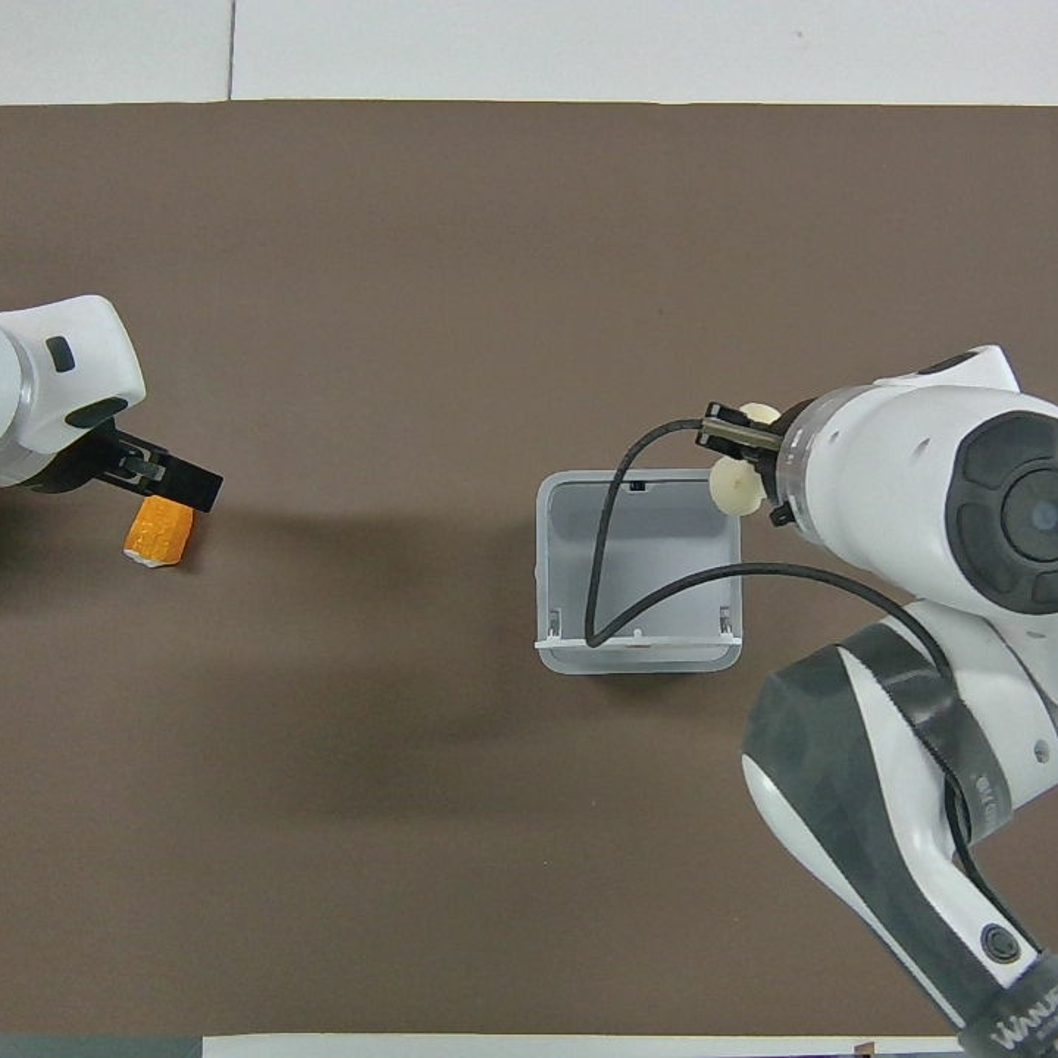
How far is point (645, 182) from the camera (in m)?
0.891
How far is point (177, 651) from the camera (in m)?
0.842
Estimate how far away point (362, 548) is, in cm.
85.5
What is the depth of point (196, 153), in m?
0.891
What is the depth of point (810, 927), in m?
0.817
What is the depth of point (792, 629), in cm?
84.7
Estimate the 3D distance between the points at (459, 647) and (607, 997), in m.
0.308
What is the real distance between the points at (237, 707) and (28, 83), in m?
0.600
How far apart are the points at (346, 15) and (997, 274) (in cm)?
63.0
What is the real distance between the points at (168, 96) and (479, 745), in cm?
64.5
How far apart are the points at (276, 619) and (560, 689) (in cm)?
24.7
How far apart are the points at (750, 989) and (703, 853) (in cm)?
11.3
